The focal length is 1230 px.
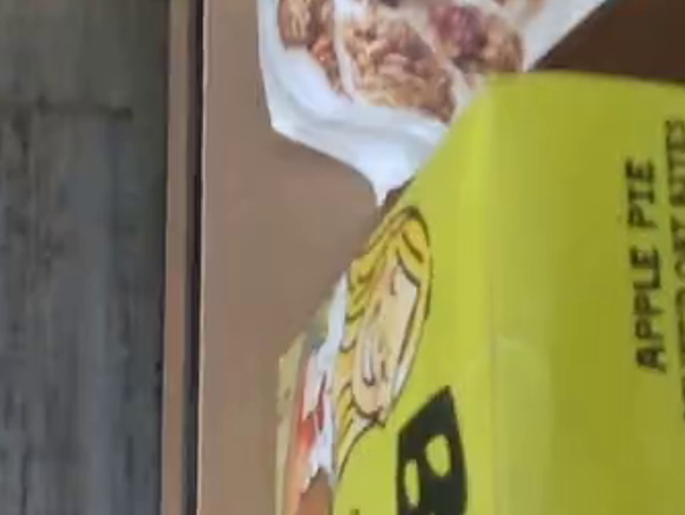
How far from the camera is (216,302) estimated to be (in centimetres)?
30.6

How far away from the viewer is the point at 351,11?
0.271 metres

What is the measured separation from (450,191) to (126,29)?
101.7 centimetres

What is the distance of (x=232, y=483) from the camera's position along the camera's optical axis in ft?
0.954

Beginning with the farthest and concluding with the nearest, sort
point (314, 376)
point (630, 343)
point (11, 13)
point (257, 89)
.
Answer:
point (11, 13), point (257, 89), point (314, 376), point (630, 343)

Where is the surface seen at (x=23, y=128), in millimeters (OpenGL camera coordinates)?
(-279, 112, -1096)

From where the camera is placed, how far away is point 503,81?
16.4cm

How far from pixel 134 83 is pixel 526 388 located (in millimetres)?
1016

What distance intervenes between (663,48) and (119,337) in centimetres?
75.7

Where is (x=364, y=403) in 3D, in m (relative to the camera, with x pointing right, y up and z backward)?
(0.004, -0.024, -0.202)

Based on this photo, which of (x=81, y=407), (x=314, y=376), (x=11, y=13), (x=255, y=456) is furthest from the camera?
(x=11, y=13)

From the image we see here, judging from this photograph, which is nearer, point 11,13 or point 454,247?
point 454,247

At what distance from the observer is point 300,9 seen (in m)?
0.291

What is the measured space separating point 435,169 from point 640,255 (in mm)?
36

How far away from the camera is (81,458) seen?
3.283 feet

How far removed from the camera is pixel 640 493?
0.477ft

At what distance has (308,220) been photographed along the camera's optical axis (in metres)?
0.317

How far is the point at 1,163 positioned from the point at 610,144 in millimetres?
979

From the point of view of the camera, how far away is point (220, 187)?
317mm

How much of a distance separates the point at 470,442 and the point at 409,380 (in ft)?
0.086

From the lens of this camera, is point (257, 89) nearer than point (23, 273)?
Yes

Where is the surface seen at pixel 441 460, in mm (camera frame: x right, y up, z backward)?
(13, -26, -160)

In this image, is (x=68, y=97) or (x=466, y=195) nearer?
(x=466, y=195)
